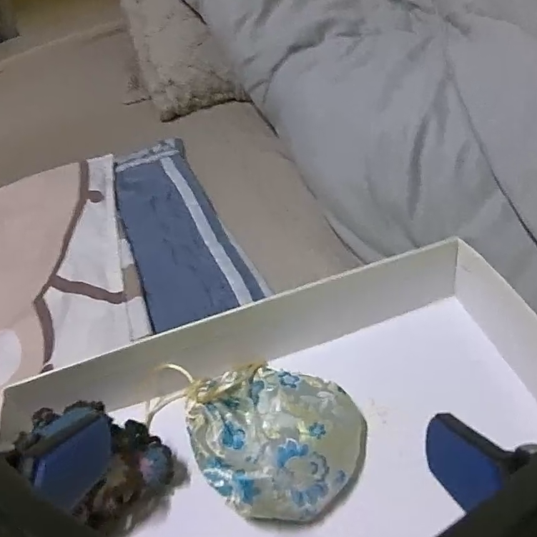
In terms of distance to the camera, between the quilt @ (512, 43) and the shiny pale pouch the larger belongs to the quilt.
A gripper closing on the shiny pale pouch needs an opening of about 9.2 cm.
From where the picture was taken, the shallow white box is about 28.0 cm away.
